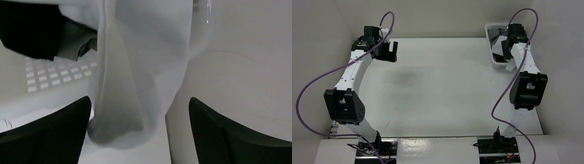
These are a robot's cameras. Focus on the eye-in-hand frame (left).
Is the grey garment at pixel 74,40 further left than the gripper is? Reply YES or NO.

YES

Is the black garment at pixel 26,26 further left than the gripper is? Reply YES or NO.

YES

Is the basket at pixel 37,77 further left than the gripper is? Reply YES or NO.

YES

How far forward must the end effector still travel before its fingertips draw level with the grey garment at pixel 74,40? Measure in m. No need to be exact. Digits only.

0.09

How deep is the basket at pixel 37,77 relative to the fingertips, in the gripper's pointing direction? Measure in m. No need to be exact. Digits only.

0.04

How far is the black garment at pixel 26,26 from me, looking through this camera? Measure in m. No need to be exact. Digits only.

0.19

